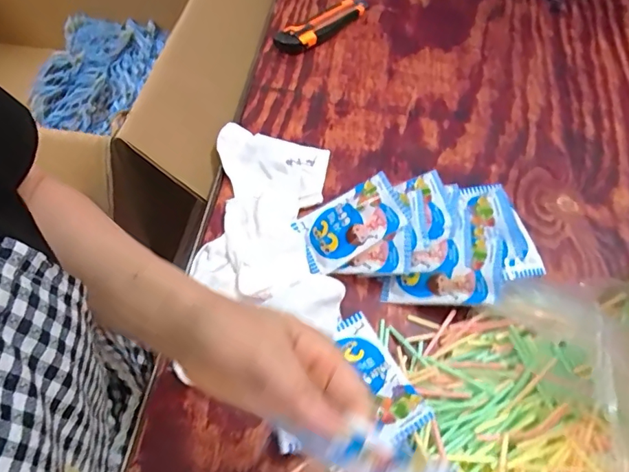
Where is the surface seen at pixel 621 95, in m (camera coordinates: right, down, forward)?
(0.389, -0.178, 0.633)

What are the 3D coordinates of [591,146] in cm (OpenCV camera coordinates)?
(32.0, -10.3, 57.6)

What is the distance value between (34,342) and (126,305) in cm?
8.5

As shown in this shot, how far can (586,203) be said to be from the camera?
53.6 cm

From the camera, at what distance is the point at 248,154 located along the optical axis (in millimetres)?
527

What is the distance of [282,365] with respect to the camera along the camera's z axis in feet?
0.854

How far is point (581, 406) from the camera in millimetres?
363

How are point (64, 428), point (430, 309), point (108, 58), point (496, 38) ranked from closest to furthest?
point (64, 428) → point (430, 309) → point (496, 38) → point (108, 58)

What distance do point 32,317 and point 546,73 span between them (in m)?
0.649

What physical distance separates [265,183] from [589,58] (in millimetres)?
477

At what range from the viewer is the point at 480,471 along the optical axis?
0.365 meters

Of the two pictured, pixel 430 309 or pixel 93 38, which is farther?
pixel 93 38

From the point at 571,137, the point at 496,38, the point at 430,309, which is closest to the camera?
the point at 430,309

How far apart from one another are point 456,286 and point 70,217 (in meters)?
0.318

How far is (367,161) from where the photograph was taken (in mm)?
555

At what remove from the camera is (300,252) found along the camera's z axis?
1.537ft

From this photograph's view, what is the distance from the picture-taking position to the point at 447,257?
440 mm

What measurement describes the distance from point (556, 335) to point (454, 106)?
0.319 metres

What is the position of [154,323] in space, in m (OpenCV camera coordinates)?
(-0.099, 0.054, 0.305)

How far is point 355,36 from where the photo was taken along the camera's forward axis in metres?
0.659

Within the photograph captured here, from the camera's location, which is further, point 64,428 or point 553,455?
point 553,455

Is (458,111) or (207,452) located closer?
(207,452)

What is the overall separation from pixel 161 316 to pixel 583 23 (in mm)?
709
